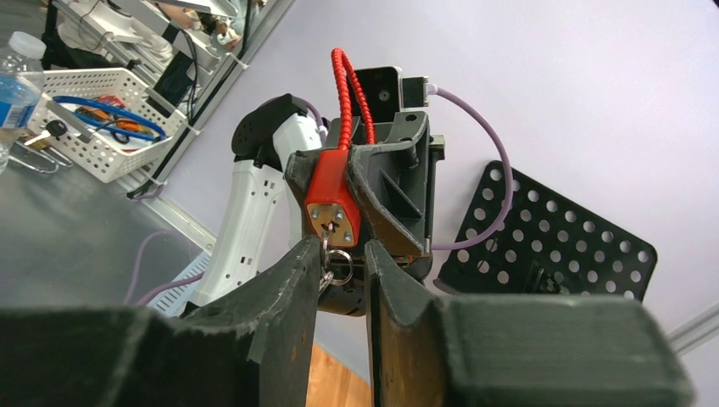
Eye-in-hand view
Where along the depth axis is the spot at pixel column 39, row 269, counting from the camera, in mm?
Close to 481 millimetres.

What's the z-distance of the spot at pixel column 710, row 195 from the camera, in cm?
67.4 centimetres from the camera.

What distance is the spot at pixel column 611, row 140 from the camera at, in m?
About 0.663 metres.

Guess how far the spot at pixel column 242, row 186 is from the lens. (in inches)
Close to 18.8 inches.

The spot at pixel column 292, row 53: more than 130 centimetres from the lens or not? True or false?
false

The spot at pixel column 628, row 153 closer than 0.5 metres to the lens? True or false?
false

